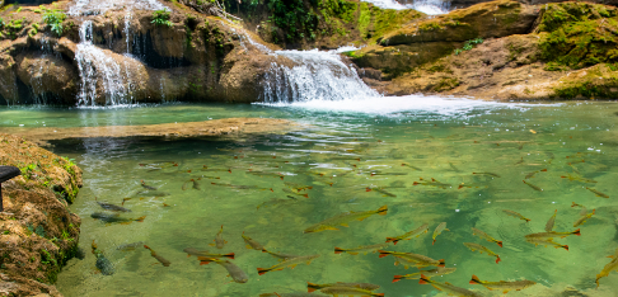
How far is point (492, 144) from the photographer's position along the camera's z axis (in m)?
6.15

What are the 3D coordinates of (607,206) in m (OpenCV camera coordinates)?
(2.29, 0.44, 3.52)

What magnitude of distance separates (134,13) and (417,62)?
7.11m

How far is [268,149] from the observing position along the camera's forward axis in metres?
6.20

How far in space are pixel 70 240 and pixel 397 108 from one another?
26.4ft

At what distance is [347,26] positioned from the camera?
52.8 feet

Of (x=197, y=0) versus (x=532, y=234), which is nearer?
(x=532, y=234)

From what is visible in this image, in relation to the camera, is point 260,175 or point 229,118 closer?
point 260,175

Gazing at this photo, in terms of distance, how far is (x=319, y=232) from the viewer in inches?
129

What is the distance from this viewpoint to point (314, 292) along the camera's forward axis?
7.88 ft

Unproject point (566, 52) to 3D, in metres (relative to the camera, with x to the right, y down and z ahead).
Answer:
(6.64, -2.46, 12.00)

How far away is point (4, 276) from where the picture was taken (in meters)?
2.43

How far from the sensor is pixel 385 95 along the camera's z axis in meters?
12.6

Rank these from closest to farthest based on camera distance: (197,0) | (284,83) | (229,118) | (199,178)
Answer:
(199,178) < (229,118) < (284,83) < (197,0)

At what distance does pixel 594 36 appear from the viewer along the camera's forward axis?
11.7 meters

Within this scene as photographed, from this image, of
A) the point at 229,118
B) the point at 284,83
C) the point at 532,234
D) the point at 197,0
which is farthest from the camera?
the point at 197,0

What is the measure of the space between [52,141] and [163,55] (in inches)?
245

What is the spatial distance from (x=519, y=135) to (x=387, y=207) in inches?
158

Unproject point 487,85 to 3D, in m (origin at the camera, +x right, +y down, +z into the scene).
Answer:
(4.62, -1.61, 12.22)

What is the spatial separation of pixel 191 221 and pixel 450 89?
10132 mm

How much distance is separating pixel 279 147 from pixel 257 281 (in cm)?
369

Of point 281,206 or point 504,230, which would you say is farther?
point 281,206

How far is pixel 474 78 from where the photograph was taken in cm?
1251
